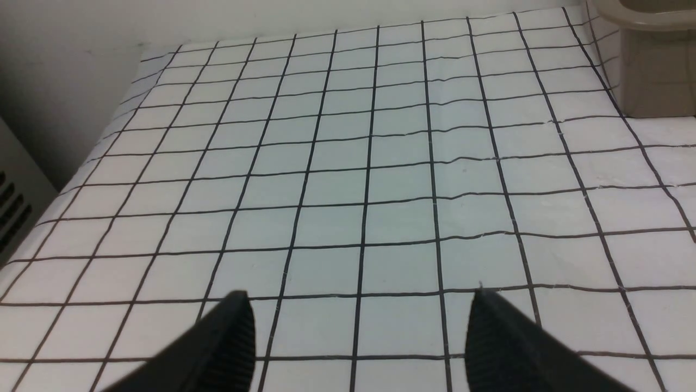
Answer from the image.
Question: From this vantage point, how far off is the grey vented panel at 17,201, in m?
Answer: 0.562 m

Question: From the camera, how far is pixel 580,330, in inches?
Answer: 9.8 in

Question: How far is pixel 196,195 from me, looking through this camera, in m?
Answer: 0.367 m

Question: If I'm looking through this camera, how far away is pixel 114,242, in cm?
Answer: 33.9 cm

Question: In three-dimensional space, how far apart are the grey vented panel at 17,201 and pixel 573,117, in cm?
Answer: 58.4 cm

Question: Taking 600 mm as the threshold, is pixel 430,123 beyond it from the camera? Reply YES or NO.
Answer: NO

